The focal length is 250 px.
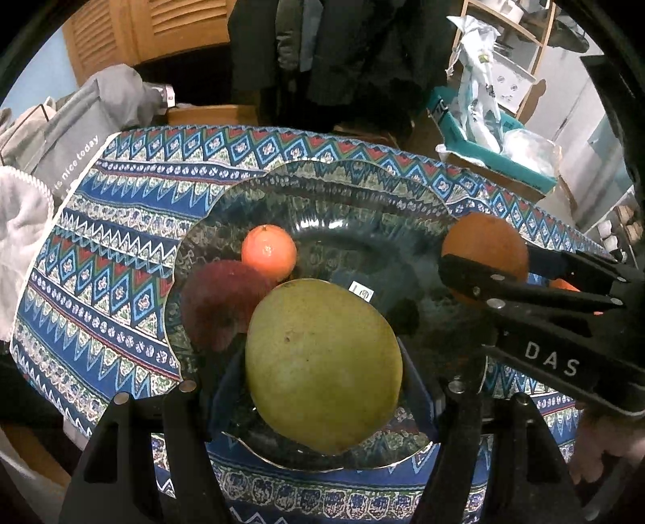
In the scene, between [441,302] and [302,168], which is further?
[302,168]

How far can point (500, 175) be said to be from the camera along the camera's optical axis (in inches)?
15.80

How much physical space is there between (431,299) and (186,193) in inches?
11.03

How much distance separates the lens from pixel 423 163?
0.883 ft

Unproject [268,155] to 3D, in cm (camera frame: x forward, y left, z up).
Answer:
(26.3, 6.1, 13.6)

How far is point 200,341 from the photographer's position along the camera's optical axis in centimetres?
12.7

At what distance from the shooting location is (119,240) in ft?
0.698

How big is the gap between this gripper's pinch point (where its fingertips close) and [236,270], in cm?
6.3

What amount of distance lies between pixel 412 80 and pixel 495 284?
1.804 feet

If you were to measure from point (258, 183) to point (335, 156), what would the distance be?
0.107 metres

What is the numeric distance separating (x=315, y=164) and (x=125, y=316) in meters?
0.237

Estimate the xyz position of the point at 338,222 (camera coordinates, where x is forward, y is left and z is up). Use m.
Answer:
(0.237, -0.017, 0.048)

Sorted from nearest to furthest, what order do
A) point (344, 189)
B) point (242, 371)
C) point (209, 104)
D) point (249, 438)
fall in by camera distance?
point (242, 371), point (249, 438), point (344, 189), point (209, 104)

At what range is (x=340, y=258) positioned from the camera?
223mm

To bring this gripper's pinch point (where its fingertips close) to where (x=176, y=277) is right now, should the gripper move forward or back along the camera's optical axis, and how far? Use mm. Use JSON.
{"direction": "forward", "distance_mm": 29}

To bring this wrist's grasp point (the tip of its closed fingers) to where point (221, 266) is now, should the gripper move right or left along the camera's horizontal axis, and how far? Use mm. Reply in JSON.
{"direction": "left", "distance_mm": 60}

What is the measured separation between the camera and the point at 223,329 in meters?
0.130

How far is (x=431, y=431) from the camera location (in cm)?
6.2

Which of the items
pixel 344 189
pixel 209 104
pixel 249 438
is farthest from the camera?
pixel 209 104

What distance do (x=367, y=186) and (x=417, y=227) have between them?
65 mm

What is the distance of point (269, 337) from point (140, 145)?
370 millimetres

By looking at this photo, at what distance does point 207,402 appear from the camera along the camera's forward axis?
0.213ft

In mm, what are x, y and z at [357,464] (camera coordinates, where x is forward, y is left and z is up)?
(105, -20, -107)

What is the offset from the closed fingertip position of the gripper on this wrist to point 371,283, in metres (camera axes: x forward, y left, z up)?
(0.082, -0.045, 0.024)

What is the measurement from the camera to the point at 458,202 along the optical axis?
0.237 m

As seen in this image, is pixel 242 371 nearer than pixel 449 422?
No

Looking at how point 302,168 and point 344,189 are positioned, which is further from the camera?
point 344,189
